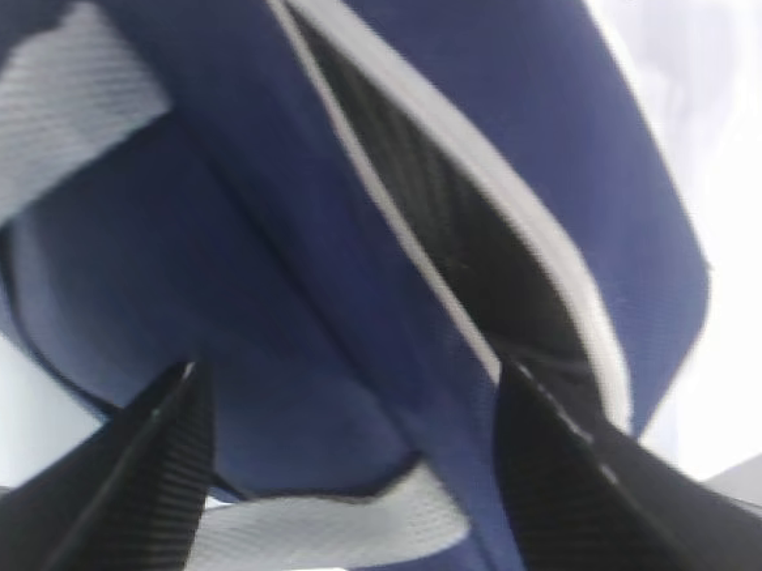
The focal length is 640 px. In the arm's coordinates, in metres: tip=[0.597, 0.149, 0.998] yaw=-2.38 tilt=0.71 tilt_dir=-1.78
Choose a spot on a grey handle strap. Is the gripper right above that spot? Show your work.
Grey handle strap: pixel (332, 524)
Spot straight below the gripper: (98, 316)
Offset right in the image ≈ 0.006 m
Offset up in the image ≈ -0.029 m
Image right, in the arm's axes = (cos(yaw), sin(yaw)) = (cos(-2.38), sin(-2.38)) = (-0.724, -0.690)
Image up, in the arm's axes = (-sin(yaw), cos(yaw)) = (0.690, -0.724)
Move = offset right × image right + offset up × image up = 0.006 × (-0.724, -0.690) + (-0.029) × (0.690, -0.724) = (-0.024, 0.017) m
Target = tip + move = (0.597, 0.149) + (-0.024, 0.017) = (0.573, 0.166) m
Distance to move = √((-0.024)² + 0.017²) = 0.029 m
Lined up (within 0.02 m)? 0.029 ≥ 0.02, so no
